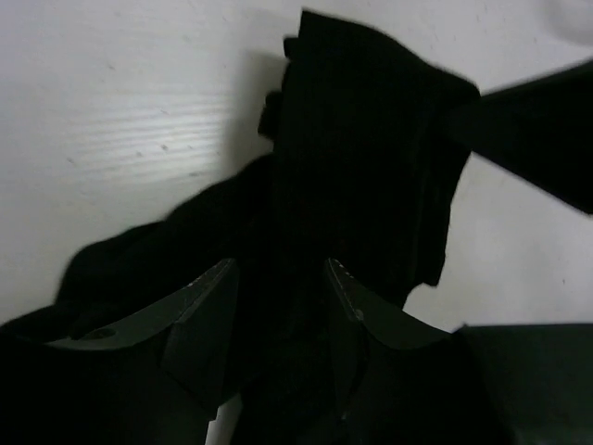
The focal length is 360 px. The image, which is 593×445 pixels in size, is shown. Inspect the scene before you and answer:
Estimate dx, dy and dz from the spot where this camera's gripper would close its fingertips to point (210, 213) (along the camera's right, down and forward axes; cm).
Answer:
(-3.7, -2.4, 4.1)

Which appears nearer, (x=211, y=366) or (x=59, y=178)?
(x=211, y=366)

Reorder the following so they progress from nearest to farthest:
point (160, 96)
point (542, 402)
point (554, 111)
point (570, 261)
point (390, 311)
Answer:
point (542, 402)
point (390, 311)
point (554, 111)
point (160, 96)
point (570, 261)

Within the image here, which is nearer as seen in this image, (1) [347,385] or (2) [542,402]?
(2) [542,402]

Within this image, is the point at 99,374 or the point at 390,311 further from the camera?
the point at 390,311

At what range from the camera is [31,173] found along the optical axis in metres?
0.158

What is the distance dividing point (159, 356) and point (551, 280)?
18.24 inches

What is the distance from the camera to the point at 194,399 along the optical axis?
0.302ft

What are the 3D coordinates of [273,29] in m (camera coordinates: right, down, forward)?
(-0.010, -0.122, 0.220)

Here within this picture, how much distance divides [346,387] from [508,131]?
14.4cm

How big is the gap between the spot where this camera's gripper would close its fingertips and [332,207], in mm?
56

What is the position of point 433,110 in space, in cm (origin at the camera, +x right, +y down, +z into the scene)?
(7.1, -5.8, 17.8)

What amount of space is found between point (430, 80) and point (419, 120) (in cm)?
2.0

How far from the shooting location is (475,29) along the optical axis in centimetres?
32.7

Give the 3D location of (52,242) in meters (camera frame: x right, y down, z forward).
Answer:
(-0.108, 0.007, 0.162)

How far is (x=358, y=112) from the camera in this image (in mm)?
183

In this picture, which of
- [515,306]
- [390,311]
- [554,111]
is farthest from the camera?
[515,306]

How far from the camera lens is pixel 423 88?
178mm

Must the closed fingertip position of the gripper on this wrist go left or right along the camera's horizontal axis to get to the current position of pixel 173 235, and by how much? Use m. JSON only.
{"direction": "left", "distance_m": 0.053}

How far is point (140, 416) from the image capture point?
65 mm

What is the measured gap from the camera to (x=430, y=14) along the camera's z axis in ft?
0.967

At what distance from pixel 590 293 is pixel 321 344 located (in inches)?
17.40

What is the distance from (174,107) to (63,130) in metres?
0.054

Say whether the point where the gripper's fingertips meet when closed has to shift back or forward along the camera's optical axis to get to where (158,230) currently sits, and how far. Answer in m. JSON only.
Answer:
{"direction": "forward", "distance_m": 0.030}

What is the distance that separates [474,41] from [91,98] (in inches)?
12.79

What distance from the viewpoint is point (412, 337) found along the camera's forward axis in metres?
0.068

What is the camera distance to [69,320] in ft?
0.519
